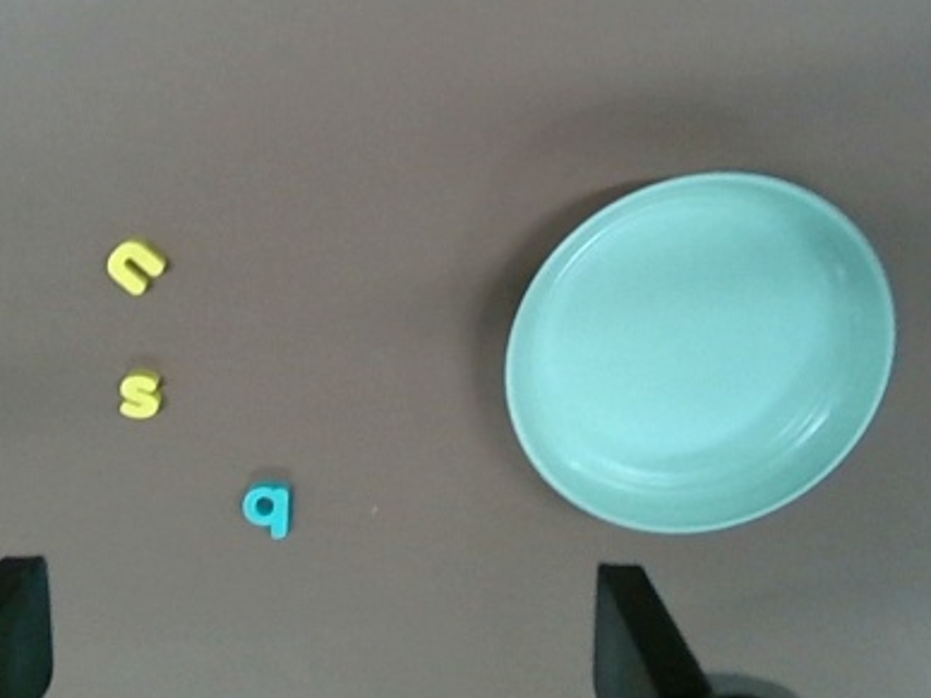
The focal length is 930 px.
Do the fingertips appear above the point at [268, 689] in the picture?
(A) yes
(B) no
(A)
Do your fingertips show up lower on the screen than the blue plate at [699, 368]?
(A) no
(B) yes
(B)
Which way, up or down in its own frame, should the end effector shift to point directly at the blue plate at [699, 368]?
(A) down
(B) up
(A)
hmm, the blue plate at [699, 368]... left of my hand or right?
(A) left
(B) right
(B)
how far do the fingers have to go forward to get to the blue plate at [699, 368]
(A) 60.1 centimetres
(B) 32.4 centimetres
(B)
